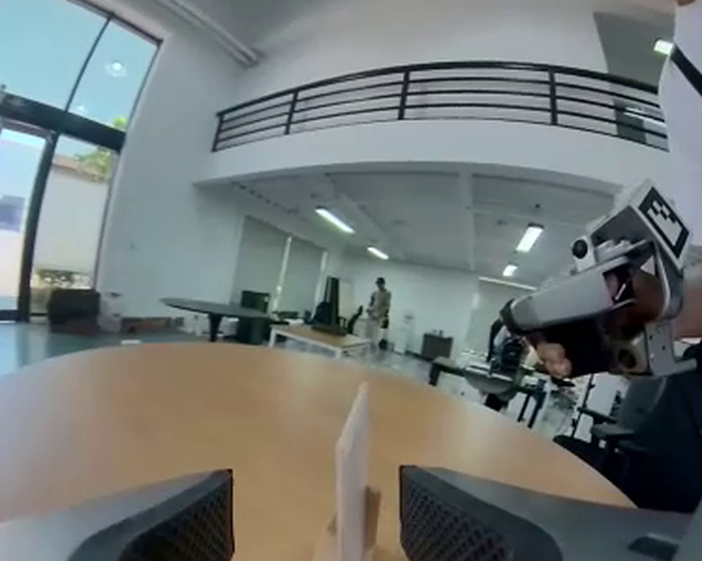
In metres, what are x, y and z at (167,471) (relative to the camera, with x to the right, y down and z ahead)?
(-0.166, 0.169, 0.188)

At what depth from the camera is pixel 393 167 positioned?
278.0cm

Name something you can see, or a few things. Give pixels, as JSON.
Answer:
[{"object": "white card", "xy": [351, 445]}]

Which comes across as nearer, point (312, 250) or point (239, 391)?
point (239, 391)

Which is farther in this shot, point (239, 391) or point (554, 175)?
point (554, 175)

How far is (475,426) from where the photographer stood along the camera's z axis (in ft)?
1.523

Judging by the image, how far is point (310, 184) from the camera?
13.564 ft

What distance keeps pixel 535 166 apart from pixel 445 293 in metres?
3.753

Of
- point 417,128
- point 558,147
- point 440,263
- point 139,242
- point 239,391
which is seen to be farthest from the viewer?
point 440,263

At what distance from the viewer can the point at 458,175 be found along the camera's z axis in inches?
118.80

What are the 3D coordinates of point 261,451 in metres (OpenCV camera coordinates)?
(-0.097, 0.187, 0.266)

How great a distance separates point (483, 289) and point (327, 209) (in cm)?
348.1

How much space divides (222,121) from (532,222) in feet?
15.162

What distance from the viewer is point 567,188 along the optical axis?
8.509ft

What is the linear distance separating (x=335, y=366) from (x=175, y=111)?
4518 millimetres

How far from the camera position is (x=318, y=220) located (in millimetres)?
5794

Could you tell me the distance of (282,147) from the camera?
3247mm

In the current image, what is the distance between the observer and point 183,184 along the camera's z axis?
12.278ft
